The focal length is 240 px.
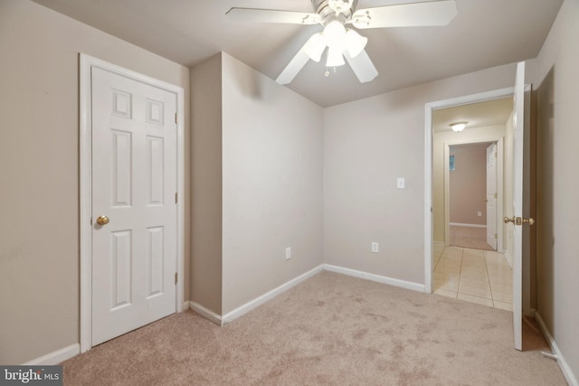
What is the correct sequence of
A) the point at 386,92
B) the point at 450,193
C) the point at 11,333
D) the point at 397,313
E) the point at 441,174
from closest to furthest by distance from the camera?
the point at 11,333 → the point at 397,313 → the point at 386,92 → the point at 441,174 → the point at 450,193

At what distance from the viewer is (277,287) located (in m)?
2.56

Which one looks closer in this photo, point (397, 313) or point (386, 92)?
point (397, 313)

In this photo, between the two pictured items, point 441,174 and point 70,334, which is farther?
point 441,174

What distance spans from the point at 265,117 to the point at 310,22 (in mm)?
1160

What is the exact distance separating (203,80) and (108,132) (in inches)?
34.6

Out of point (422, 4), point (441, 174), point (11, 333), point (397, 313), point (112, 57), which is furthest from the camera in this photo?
point (441, 174)

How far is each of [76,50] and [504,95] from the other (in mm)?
3470

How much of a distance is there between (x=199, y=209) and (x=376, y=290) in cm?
206

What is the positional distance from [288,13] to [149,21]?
1.02 meters

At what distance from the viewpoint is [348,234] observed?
3154 millimetres

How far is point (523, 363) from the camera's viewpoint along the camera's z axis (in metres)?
1.53

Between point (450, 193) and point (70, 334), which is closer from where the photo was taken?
point (70, 334)

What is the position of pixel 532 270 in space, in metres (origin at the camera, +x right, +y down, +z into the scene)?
(2.13, 0.68, 2.12)

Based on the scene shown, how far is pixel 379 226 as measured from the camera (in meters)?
2.93

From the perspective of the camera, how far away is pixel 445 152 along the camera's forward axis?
4750 millimetres

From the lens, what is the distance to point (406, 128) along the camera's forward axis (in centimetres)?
273

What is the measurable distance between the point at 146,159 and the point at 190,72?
3.06 ft

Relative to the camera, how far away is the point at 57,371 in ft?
4.85

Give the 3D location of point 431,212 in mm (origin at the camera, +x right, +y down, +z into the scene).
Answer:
(1568, 219, 2664)

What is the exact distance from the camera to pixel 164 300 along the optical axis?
2.11 m

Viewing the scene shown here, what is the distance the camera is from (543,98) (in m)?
1.90

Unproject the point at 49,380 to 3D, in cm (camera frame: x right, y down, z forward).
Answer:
(-139, 109, 140)
